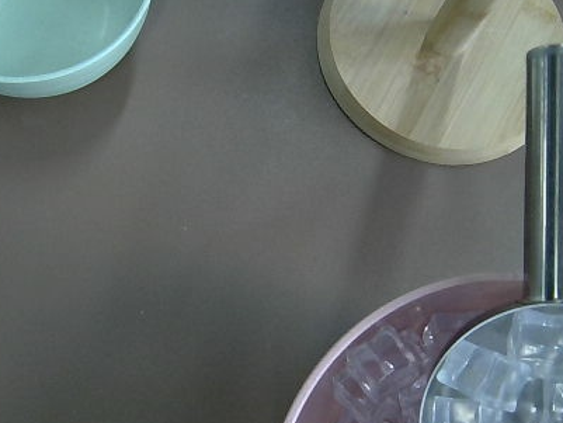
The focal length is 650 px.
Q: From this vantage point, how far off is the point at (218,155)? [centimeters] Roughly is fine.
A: 37 centimeters from the camera.
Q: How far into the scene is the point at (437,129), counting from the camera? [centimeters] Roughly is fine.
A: Close to 38 centimeters.
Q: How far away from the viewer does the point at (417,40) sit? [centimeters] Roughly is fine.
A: Its depth is about 39 centimeters.
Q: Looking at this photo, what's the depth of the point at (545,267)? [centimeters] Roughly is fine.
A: Somewhere near 25 centimeters.
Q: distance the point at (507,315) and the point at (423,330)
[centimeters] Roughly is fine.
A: About 4 centimeters.
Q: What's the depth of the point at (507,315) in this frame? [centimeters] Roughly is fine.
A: 26 centimeters.
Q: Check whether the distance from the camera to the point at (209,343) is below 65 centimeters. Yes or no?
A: Yes
